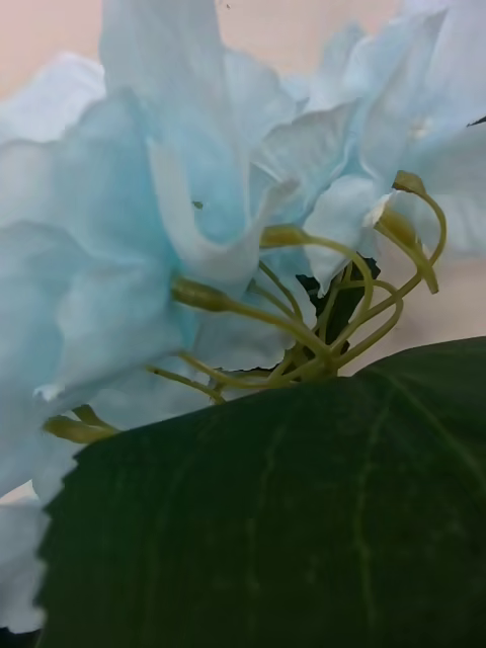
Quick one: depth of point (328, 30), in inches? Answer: 6.3
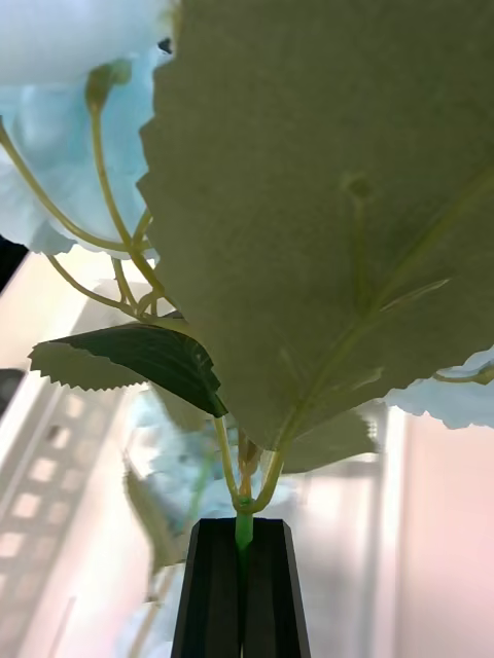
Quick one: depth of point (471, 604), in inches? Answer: 11.4
